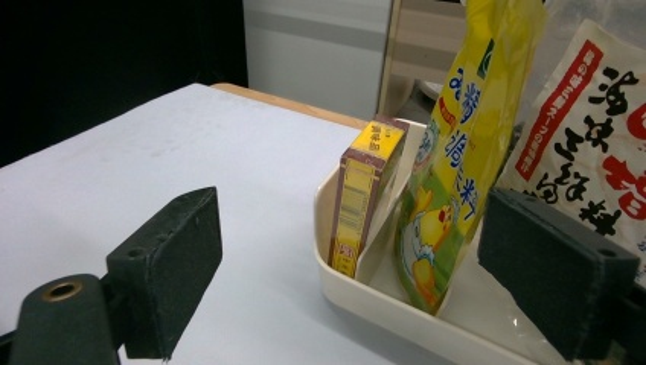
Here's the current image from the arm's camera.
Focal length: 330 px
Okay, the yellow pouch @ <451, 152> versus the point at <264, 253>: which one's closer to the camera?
The yellow pouch @ <451, 152>
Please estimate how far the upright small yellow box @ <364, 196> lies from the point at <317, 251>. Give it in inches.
2.3 inches
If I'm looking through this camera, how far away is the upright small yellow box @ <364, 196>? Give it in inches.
7.2 inches
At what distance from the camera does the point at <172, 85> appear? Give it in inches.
60.6 inches
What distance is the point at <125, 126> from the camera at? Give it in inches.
17.2 inches
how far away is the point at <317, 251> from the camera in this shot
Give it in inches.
8.6 inches
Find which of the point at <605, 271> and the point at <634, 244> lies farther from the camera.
The point at <634, 244>
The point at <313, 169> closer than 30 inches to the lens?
Yep
